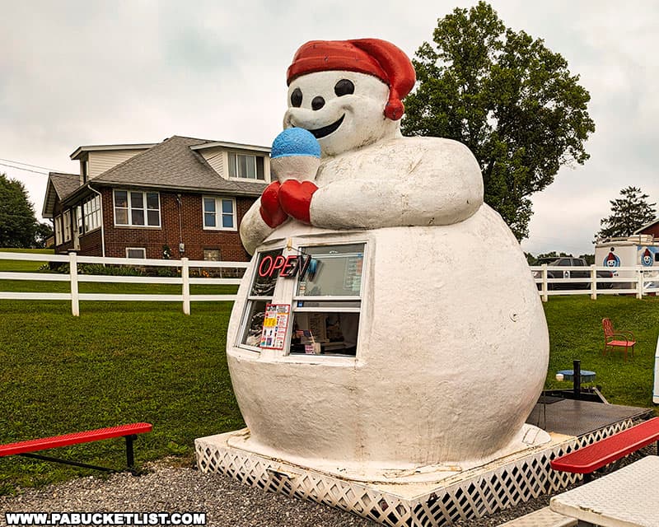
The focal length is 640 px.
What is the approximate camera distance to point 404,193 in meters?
4.84

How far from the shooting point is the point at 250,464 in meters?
5.29

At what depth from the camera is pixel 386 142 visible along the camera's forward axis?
5.52 meters

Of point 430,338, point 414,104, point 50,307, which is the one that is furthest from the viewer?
point 414,104

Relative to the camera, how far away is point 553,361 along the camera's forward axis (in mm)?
11906

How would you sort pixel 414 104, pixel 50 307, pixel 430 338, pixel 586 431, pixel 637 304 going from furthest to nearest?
pixel 414 104
pixel 637 304
pixel 50 307
pixel 586 431
pixel 430 338

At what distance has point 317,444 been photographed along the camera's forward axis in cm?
491

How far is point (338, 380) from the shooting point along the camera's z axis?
4.68 metres

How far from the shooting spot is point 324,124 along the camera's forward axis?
5473 mm

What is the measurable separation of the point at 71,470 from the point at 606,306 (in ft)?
48.8

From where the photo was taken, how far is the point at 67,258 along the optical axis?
11.1 m

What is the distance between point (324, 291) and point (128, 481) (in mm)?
2493

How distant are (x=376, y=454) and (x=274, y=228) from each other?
2.06 m

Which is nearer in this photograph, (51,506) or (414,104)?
(51,506)

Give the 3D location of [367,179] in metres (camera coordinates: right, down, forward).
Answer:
(0.30, -0.65, 4.97)

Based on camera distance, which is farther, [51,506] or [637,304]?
[637,304]

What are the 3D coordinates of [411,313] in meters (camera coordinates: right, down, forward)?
(0.59, 0.36, 4.64)

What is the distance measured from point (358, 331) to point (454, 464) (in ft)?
4.05

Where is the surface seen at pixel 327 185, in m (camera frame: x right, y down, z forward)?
(-0.02, -0.62, 5.07)

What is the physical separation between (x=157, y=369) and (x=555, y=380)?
6346mm

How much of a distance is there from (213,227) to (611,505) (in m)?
22.7

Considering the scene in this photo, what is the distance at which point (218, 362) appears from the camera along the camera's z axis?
9531 mm

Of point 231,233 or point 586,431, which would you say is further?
point 231,233
